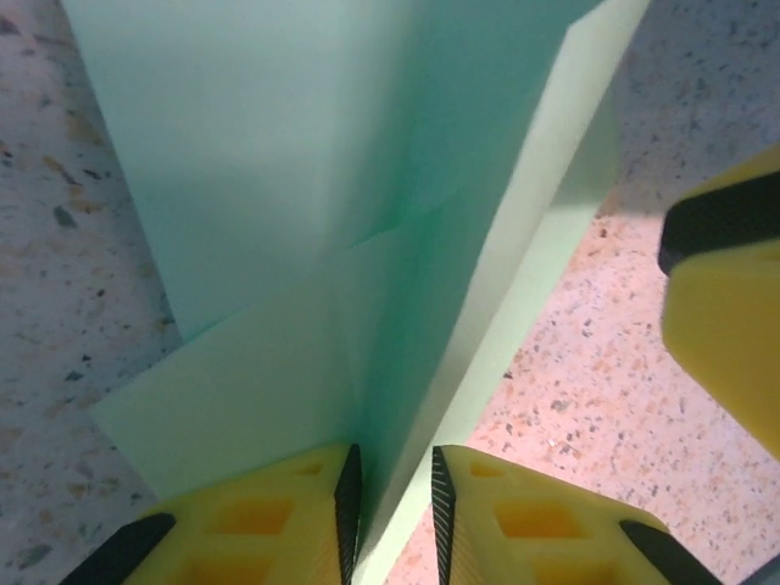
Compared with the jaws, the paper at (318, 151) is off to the left.
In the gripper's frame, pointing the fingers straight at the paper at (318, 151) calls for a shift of 0.013 m left and 0.058 m up.
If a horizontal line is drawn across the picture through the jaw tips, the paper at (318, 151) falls above it.
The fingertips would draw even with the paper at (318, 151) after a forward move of 0.011 m.
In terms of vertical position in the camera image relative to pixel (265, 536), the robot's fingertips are further up.
